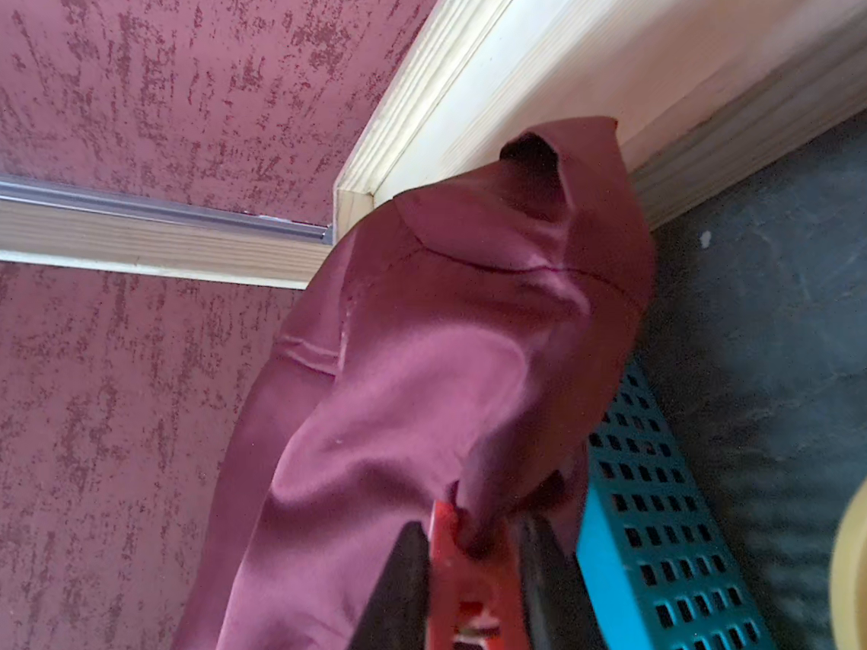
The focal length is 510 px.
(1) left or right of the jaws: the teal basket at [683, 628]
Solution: Right.
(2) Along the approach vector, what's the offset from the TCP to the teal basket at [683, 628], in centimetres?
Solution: 3.3 centimetres.
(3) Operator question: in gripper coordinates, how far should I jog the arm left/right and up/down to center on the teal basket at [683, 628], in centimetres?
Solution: 6.6 centimetres right and 8.0 centimetres down.
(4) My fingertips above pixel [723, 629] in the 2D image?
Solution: Yes.
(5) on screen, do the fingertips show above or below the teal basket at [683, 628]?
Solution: Above.
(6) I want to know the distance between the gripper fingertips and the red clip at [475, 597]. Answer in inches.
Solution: 0.7 inches.
